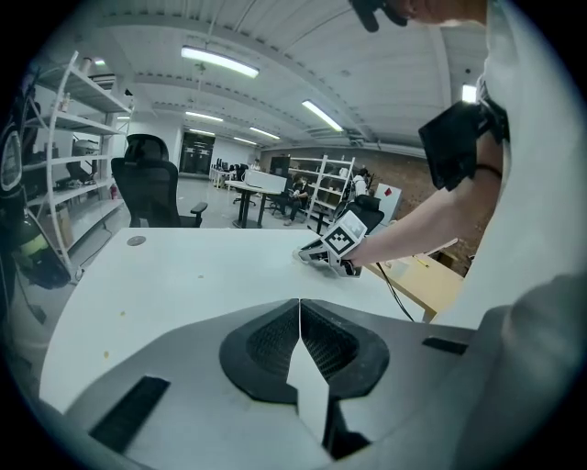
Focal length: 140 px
Operator: distance camera the spot at pixel (363, 115)
[1] 2.30 meters [2] 4.07 meters [3] 12.78 meters [4] 7.21 meters
Robot: 1
Operator: What's the depth to the spot at pixel (294, 266)?
[1] 0.80 meters [2] 0.39 meters
Robot: 2
Operator: The spot at pixel (334, 164) is how far from the camera?
[1] 7.11 meters [2] 3.86 meters
Robot: 2
Operator: What distance is the spot at pixel (348, 132) from the camera at?
[1] 3.22 meters [2] 5.10 meters
Robot: 1
Operator: Tell me the distance from the viewpoint to the spot at pixel (232, 162).
[1] 1.28 meters [2] 10.80 meters [3] 5.30 meters [4] 2.60 meters
Robot: 3
Operator: Between the spot at pixel (211, 173) and the spot at pixel (294, 266), what's the distance?
[1] 6.95 meters [2] 9.94 meters
Robot: 1
Operator: How far away does the spot at pixel (285, 234) sit from the point where this was shot?
[1] 0.59 meters [2] 0.37 meters [3] 0.95 meters [4] 0.23 meters
Robot: 1
Operator: distance from camera to the spot at pixel (211, 173)?
[1] 2.59 meters [2] 5.44 meters
Robot: 2
